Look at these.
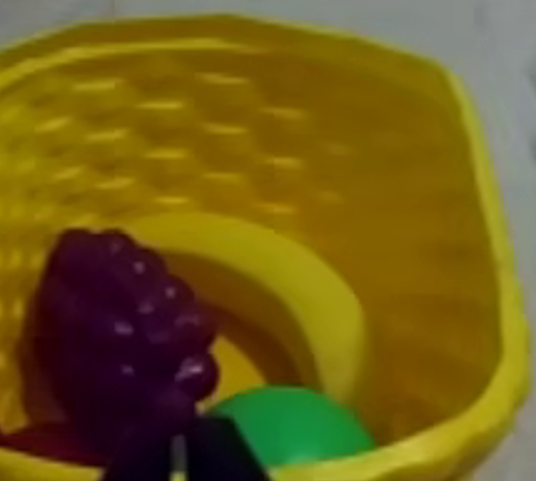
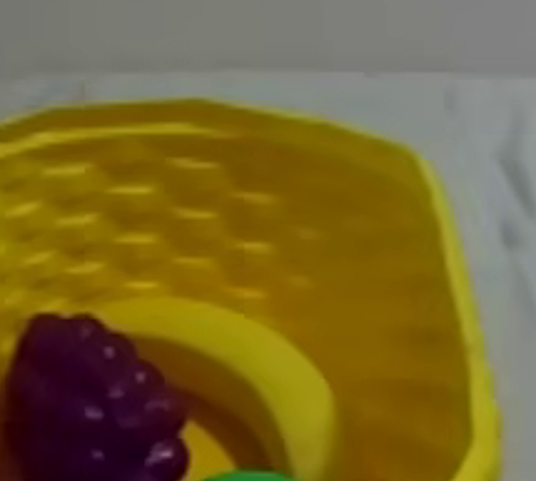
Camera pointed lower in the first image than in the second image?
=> Yes.
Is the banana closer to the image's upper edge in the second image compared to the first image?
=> No.
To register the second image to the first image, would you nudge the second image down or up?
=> Up.
